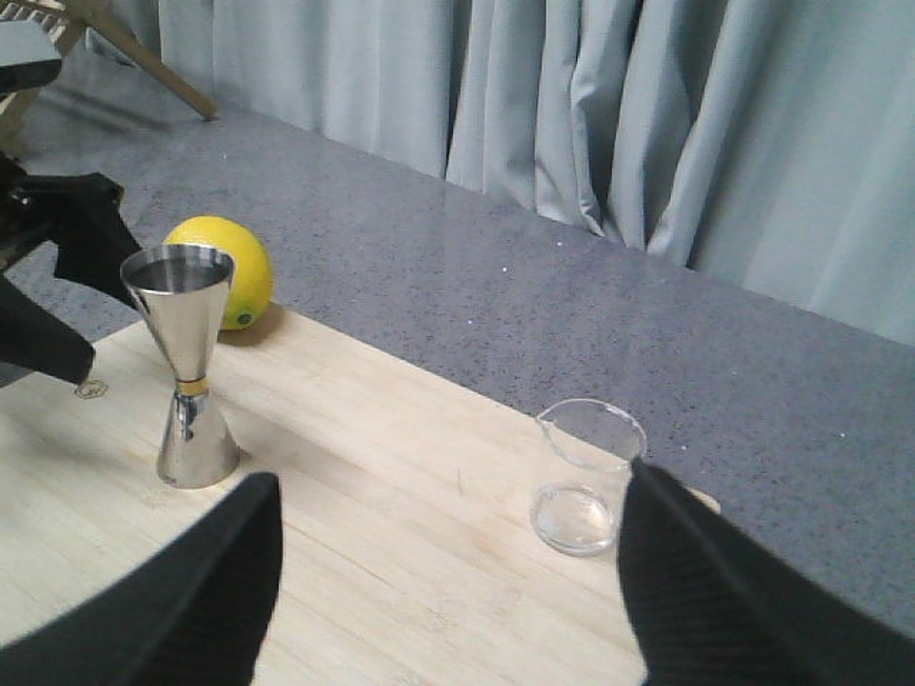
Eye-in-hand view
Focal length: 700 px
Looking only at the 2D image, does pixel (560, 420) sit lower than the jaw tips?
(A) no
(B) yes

(A)

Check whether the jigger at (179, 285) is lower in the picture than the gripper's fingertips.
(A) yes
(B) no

(B)

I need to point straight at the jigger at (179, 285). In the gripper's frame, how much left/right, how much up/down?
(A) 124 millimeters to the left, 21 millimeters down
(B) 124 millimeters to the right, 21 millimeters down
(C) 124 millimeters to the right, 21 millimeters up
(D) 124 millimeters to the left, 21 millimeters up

(A)

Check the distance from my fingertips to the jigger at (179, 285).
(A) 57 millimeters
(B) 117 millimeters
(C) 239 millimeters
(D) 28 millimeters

(C)

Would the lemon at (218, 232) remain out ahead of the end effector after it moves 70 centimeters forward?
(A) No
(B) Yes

(A)

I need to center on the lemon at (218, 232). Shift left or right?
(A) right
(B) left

(B)

